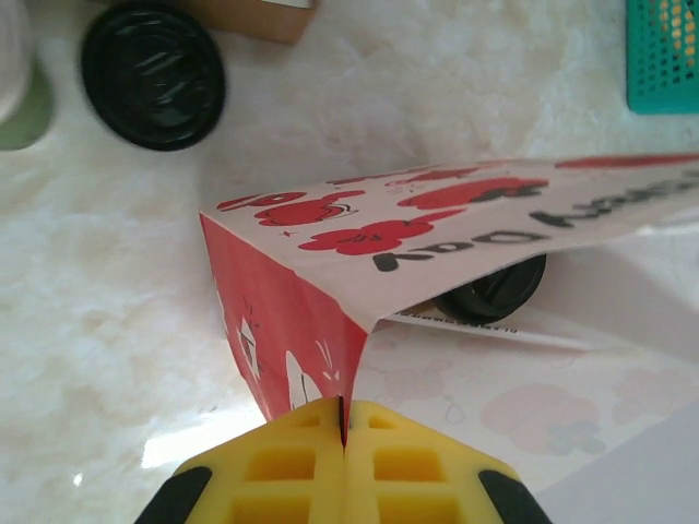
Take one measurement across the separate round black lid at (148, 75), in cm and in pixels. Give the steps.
True size ≈ 8.6 cm
Endpoints: (82, 75), (224, 75)
Size in the image = 224 - 82 = 142 px
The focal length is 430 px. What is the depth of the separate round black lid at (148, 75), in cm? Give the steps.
Depth = focal length * true size / size in the image = 430 * 8.6 / 142 = 26.0 cm
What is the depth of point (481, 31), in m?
0.397
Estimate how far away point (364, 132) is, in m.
0.364
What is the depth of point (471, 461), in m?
0.066
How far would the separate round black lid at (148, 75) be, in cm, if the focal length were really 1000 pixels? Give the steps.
Depth = focal length * true size / size in the image = 1000 * 8.6 / 142 = 60.6 cm
